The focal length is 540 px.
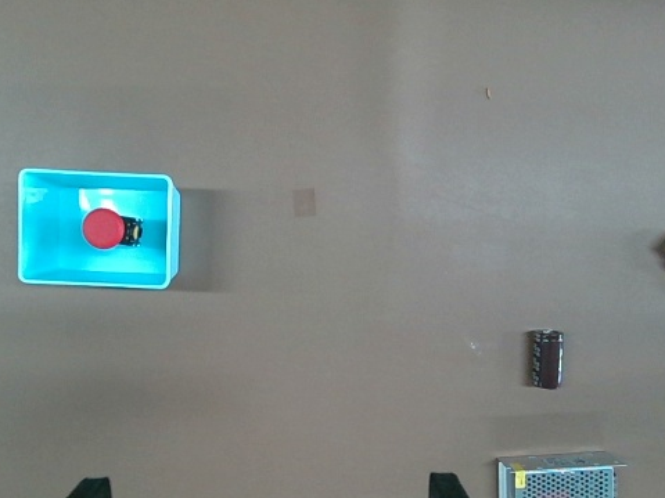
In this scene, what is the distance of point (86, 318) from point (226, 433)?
19.9 cm

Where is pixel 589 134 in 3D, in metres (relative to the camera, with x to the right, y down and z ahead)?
(0.280, -0.124, 0.608)

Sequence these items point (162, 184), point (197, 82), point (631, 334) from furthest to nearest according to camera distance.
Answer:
point (631, 334) > point (197, 82) > point (162, 184)

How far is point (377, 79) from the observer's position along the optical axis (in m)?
0.59

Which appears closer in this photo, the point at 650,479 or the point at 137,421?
the point at 137,421

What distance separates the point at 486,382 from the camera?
0.60 meters

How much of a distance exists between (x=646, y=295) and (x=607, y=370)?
95 mm

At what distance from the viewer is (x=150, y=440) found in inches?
22.64

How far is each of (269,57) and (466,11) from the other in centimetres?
21.6

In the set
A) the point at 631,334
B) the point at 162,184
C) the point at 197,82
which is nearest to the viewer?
the point at 162,184

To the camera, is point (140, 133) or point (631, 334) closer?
point (140, 133)

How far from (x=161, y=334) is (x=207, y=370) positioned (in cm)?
6.4

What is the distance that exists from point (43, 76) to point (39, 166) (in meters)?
0.09

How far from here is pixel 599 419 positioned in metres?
0.61

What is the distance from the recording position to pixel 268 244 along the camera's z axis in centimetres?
58.3

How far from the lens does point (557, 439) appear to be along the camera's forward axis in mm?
611

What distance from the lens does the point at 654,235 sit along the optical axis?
2.018ft

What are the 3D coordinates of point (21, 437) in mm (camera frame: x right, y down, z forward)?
(-345, 209, 563)

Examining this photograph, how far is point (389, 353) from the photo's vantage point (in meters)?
0.59

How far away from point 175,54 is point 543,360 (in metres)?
0.51

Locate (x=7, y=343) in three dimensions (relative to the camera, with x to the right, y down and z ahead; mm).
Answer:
(-355, 103, 562)

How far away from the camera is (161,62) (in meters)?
0.57
